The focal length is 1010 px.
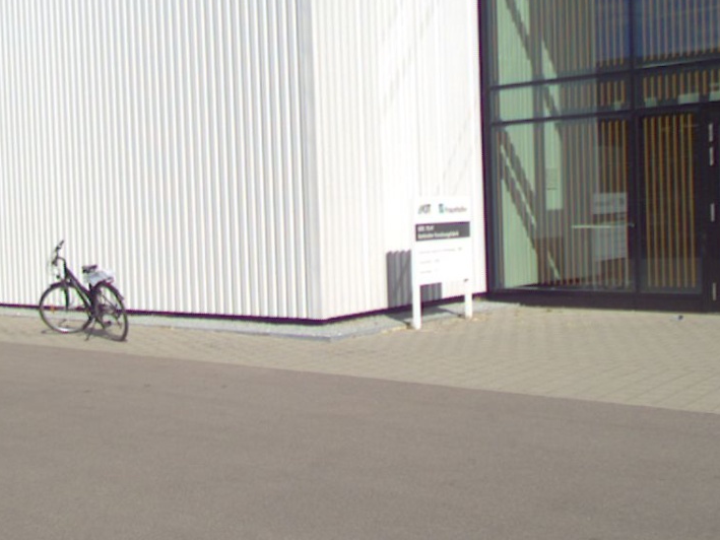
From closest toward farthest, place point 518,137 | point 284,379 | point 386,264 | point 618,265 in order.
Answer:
point 284,379, point 386,264, point 618,265, point 518,137

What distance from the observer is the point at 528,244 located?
15.9 m

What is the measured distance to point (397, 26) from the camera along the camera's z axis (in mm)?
13041

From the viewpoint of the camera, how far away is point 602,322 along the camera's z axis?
1228 cm

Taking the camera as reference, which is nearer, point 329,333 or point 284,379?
point 284,379

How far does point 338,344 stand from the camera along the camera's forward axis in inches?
432

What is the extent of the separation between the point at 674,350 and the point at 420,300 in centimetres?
419

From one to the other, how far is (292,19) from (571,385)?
564cm

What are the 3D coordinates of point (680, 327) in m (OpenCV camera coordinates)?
(3.43, 0.60, 11.59)

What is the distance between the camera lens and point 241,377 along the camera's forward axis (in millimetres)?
9072

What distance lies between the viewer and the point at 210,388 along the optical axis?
8.47 metres

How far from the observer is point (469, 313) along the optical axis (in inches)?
509

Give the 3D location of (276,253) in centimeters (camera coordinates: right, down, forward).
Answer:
(-101, -19, 1214)

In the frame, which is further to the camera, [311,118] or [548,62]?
[548,62]

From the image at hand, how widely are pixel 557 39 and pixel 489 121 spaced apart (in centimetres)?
285

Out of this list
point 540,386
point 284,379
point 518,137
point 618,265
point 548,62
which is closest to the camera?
point 540,386

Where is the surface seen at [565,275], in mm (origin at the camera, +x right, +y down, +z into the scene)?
(3251, 70, 16938)

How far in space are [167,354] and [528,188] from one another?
737 centimetres

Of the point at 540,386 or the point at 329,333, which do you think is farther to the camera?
the point at 329,333

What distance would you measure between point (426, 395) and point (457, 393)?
0.24 m

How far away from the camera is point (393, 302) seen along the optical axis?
1296 centimetres

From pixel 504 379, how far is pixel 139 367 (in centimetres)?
361

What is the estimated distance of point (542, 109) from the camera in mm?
16290
